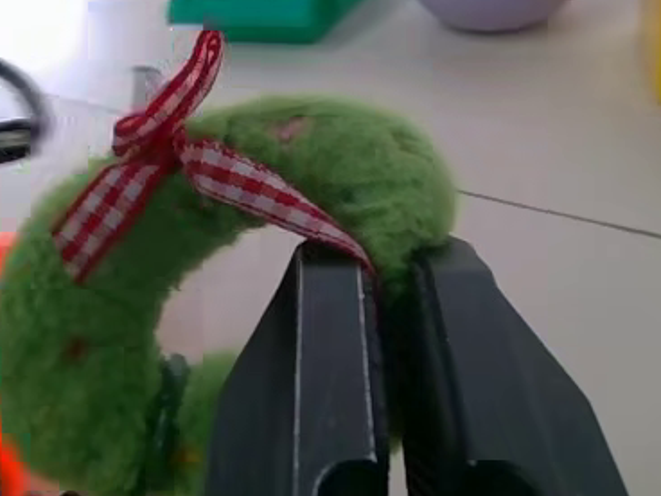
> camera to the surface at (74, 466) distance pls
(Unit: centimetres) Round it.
I'd say 10 cm.
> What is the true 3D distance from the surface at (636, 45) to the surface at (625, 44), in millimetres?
Close to 7 mm.
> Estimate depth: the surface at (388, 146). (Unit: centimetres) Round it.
The camera is 9 cm from the surface at (388, 146).
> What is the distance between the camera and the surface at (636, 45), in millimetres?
Approximately 416 mm.
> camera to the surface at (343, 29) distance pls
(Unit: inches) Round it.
I'd say 21 in.
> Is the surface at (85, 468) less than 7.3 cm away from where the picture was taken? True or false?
false
